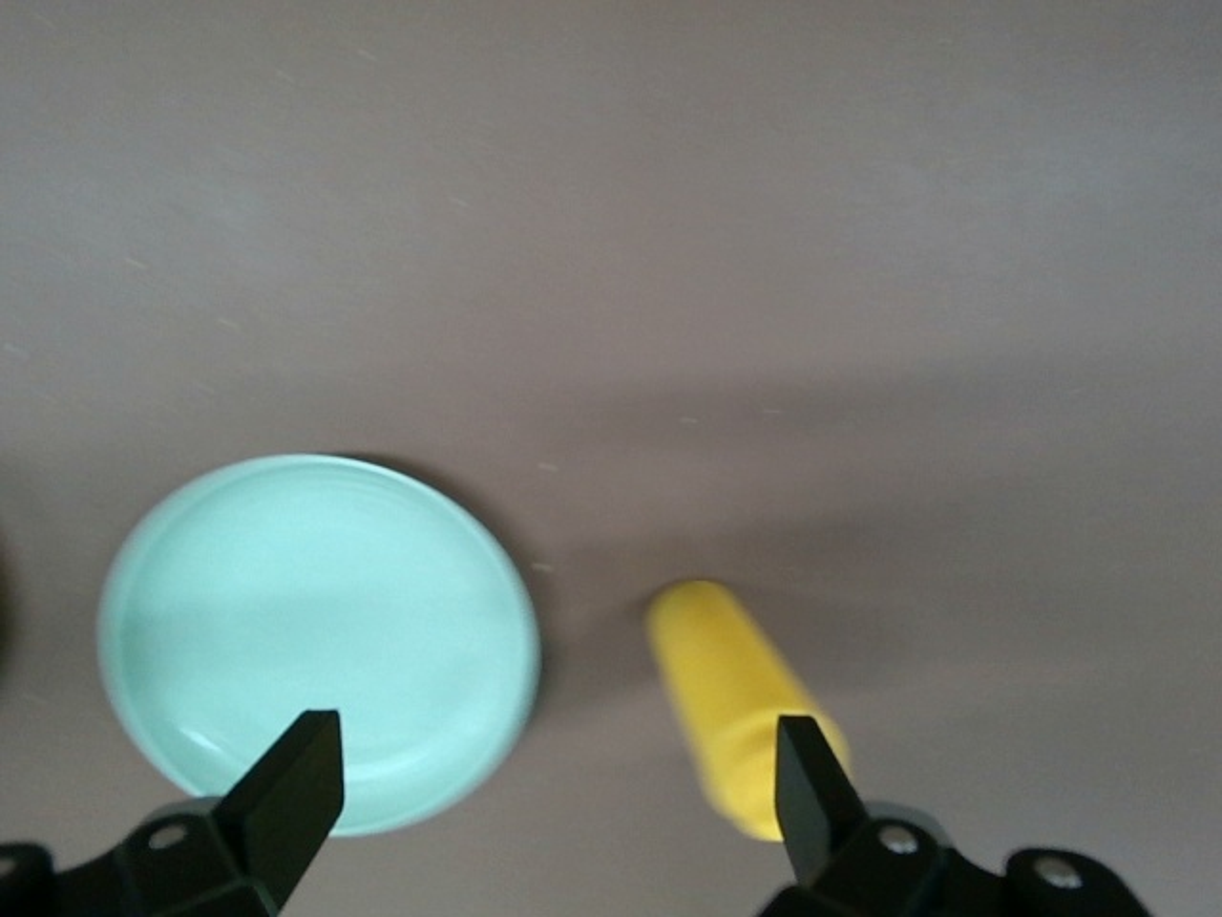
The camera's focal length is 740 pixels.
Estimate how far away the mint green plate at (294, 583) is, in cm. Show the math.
Actual span ~ 20.5 cm
Edges: (107, 580), (532, 698)
Apparent span = sqrt((532 - 107)**2 + (698 - 580)**2) = 441 px
Depth = focal length * actual span / apparent span = 740 * 20.5 / 441 = 34.4 cm
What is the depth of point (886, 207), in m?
0.36
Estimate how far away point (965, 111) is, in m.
0.35
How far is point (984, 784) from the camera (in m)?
0.43
